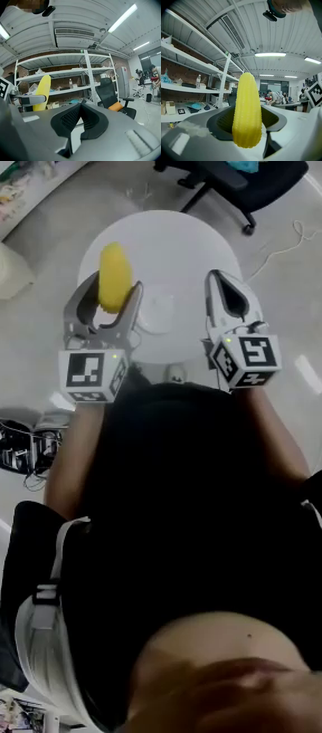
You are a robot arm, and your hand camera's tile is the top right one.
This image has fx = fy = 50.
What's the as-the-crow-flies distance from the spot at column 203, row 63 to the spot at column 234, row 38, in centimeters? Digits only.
127
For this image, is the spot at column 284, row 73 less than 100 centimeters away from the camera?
No.
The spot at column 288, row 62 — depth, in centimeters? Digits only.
183
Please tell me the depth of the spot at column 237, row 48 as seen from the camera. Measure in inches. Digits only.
64
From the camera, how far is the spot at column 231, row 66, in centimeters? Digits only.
165
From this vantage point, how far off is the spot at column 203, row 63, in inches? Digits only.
25
